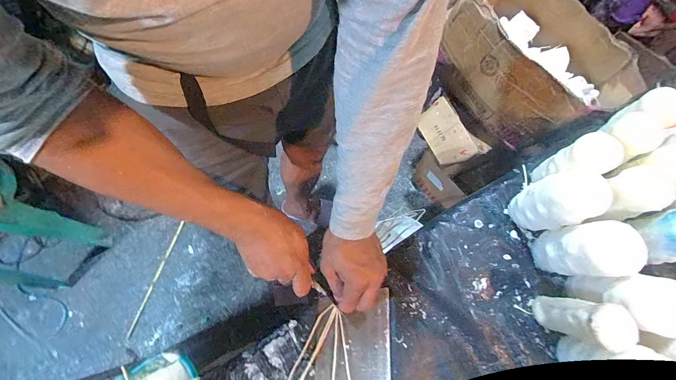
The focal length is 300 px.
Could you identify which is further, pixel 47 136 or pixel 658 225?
pixel 658 225

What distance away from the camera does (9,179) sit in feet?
2.805

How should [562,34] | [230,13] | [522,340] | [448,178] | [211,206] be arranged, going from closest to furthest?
[230,13] < [211,206] < [522,340] < [562,34] < [448,178]

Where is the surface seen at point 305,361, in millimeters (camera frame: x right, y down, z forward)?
(-44, 228, 401)

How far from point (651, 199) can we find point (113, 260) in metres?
1.430

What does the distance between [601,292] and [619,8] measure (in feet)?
4.011

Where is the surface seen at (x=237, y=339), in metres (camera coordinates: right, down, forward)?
(-0.336, 0.502, 1.014)

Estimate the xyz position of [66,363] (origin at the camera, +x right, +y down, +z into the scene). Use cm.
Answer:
(-90.0, 57.4, 100.1)

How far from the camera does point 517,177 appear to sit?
465mm

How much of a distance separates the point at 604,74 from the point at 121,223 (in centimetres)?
154.4

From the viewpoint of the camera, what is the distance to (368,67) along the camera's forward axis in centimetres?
27.5

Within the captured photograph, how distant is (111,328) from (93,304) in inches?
4.50

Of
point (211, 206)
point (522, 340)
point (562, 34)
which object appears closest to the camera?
point (211, 206)

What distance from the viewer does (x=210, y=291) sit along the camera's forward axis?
3.552 ft

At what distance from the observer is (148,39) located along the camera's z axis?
0.831ft

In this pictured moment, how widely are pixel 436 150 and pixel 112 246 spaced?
117.8 cm

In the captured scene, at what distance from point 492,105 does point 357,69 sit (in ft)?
1.653

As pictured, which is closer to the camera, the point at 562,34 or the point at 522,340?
the point at 522,340

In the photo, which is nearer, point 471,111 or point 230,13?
point 230,13

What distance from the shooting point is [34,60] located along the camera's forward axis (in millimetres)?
242

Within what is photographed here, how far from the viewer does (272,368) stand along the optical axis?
0.400 m

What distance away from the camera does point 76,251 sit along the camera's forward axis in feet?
3.593

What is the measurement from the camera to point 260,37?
0.289m
